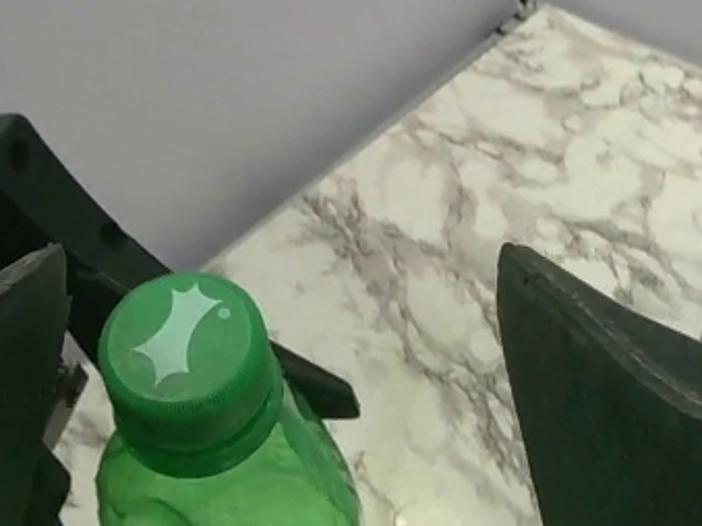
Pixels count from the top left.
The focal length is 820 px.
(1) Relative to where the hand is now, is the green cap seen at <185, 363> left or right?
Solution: Left
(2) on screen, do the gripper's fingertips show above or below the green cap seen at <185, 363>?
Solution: Above
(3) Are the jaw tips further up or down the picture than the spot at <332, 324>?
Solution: Up
